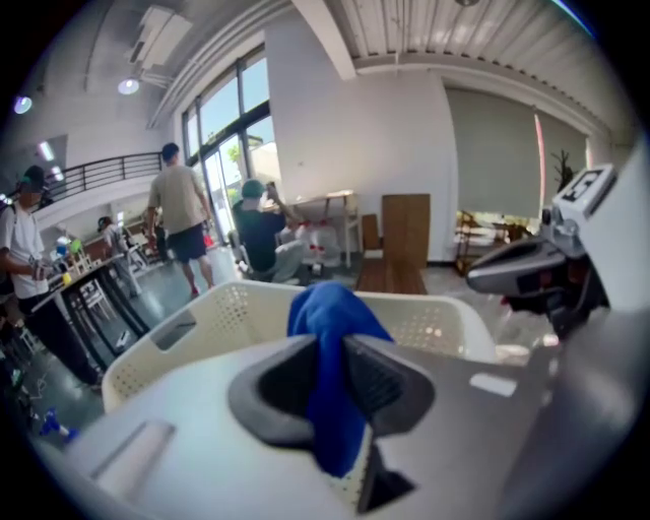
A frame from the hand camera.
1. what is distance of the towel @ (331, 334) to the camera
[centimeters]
9.8 centimeters from the camera.
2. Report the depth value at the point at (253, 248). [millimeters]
Its depth is about 1148 millimeters.
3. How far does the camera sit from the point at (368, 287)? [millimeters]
It's roughly 1415 millimeters from the lens.
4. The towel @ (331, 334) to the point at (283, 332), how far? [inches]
Roughly 6.8 inches.
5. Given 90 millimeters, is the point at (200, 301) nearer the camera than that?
No.
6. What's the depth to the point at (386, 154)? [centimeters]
Roughly 155.4 centimeters.
